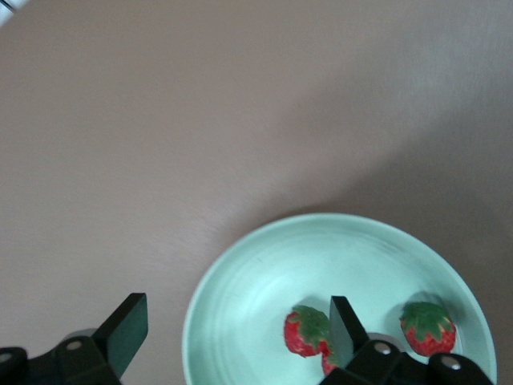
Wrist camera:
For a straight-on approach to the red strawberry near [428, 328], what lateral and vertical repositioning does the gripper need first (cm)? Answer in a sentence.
Lining up the fingers on the red strawberry near [428, 328] means moving them 11.3 cm to the right and 2.0 cm down.
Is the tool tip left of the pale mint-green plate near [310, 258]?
Yes.
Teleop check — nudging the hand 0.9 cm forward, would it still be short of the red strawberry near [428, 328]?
Yes.
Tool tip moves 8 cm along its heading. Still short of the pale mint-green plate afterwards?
No.
